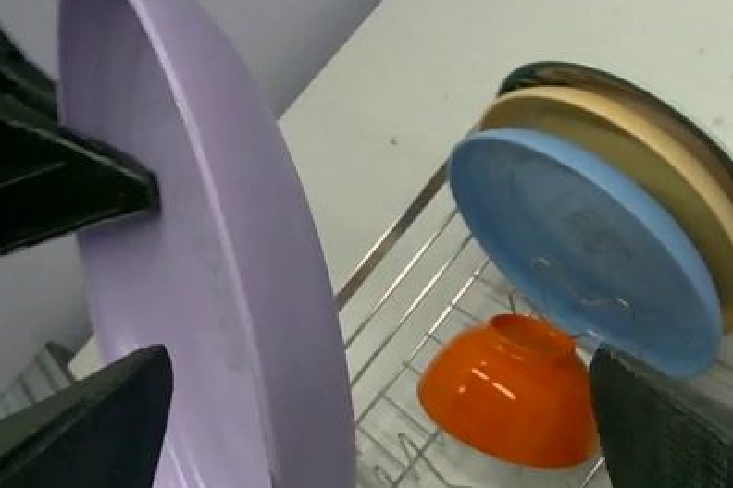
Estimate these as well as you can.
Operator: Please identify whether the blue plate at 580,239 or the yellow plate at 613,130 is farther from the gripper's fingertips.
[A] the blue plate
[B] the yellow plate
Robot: A
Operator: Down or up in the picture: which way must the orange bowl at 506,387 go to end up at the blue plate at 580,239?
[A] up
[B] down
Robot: A
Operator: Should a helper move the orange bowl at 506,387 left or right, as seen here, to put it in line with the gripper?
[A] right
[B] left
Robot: B
